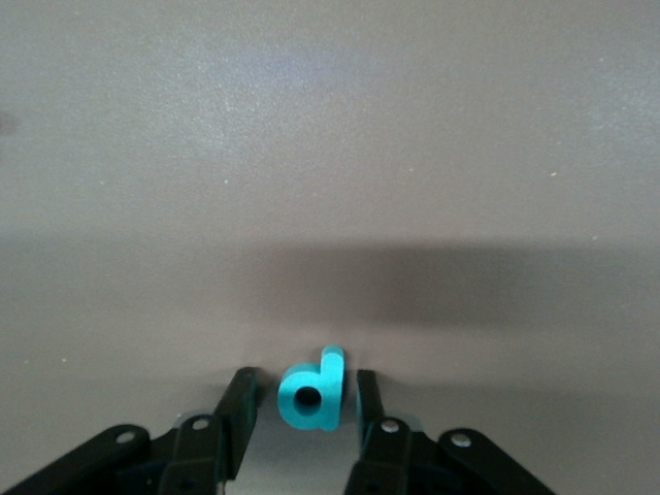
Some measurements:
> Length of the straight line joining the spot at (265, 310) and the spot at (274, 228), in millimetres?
32 millimetres.
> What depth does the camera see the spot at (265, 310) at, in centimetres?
15.3 centimetres.
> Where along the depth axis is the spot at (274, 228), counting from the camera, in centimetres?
14.8 centimetres.
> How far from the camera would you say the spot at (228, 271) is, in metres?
0.151 metres.
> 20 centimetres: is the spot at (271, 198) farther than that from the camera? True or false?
False.
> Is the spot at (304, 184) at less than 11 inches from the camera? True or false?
True.
